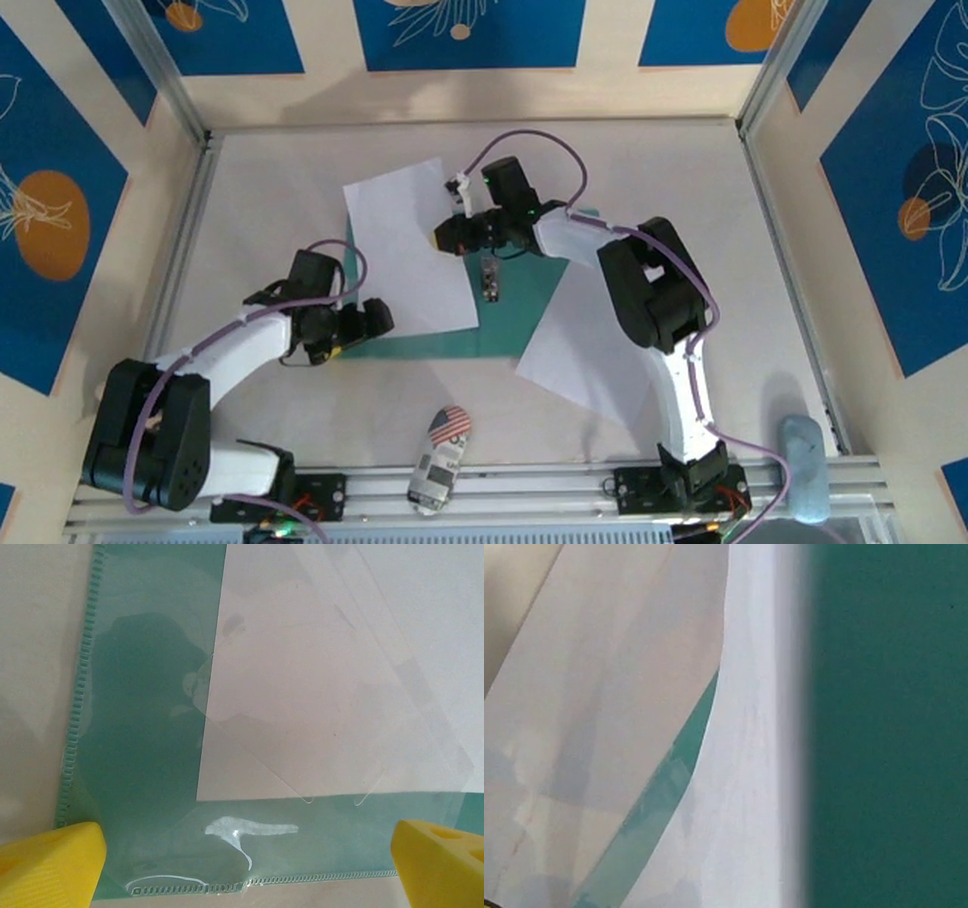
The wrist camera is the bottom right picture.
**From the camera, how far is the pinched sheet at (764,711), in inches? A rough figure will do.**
9 in

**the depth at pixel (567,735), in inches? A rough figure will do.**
14 in

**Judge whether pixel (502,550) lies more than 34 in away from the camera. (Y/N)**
N

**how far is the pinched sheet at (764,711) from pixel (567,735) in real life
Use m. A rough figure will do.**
0.18 m

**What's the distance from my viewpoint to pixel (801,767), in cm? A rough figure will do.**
20 cm

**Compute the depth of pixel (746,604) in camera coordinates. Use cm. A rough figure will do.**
26 cm

